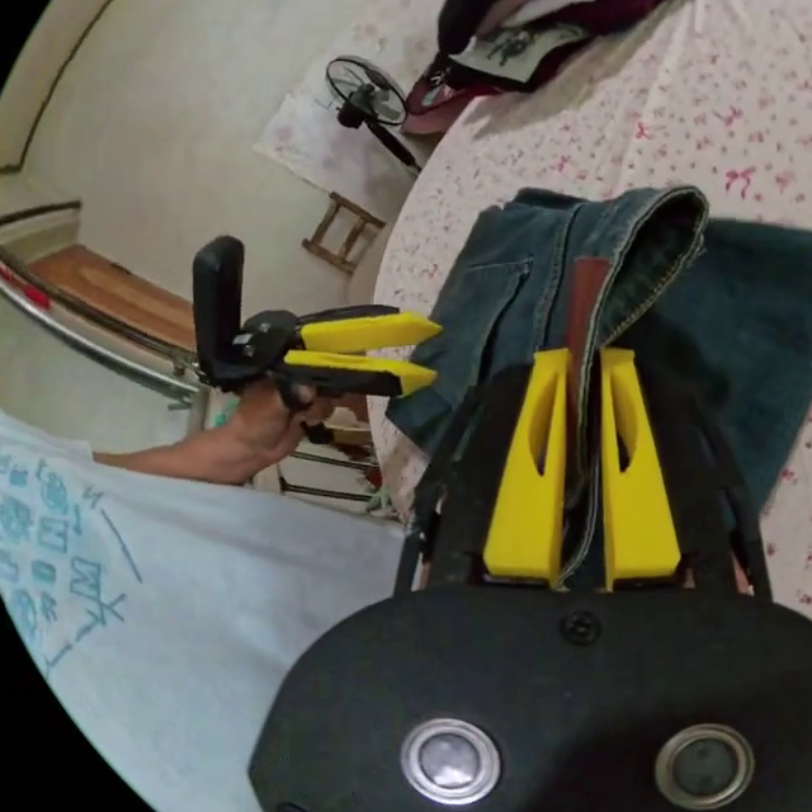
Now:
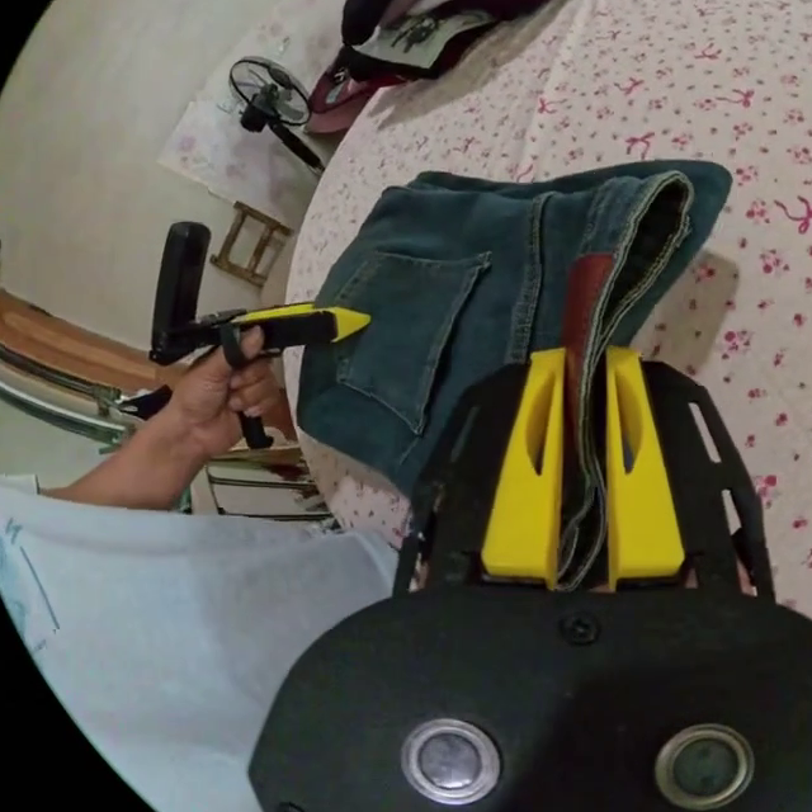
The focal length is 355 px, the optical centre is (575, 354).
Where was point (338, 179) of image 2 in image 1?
[432, 184]
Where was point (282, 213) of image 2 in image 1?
[376, 207]
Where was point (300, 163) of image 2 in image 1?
[395, 160]
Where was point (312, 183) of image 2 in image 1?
[407, 183]
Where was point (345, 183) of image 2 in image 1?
[440, 189]
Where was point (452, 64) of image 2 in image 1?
[548, 78]
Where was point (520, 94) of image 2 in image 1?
[617, 115]
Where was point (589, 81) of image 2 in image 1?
[688, 107]
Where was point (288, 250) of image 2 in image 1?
[380, 244]
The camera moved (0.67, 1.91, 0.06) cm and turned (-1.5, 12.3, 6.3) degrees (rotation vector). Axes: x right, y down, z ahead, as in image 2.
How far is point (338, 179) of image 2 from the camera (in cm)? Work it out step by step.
In image 1: (432, 184)
Lens distortion: too large to triangulate
Depth by eye ~ 55.3 cm
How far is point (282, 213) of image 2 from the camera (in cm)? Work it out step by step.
In image 1: (376, 207)
Lens distortion: too large to triangulate
Depth by eye ~ 134.8 cm
